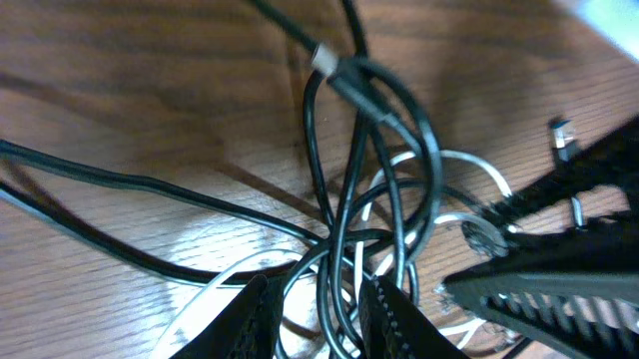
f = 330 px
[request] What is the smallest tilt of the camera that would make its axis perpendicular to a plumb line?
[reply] Approximately 69 degrees.
